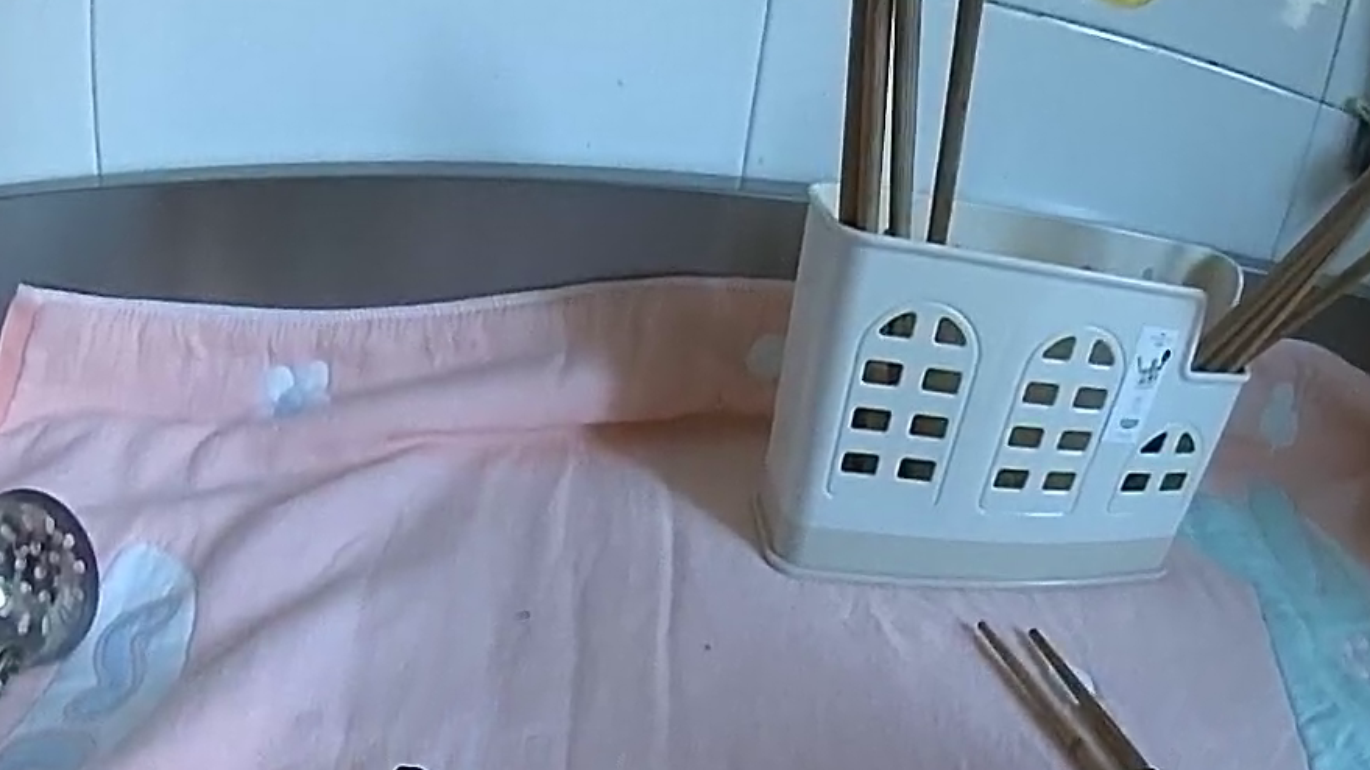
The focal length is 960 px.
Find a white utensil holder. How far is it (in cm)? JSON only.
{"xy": [996, 401], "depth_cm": 34.6}
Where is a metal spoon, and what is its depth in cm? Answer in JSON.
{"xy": [27, 577], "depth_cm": 26.5}
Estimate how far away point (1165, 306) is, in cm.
33.2
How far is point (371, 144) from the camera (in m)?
0.397
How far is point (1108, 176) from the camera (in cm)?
47.5
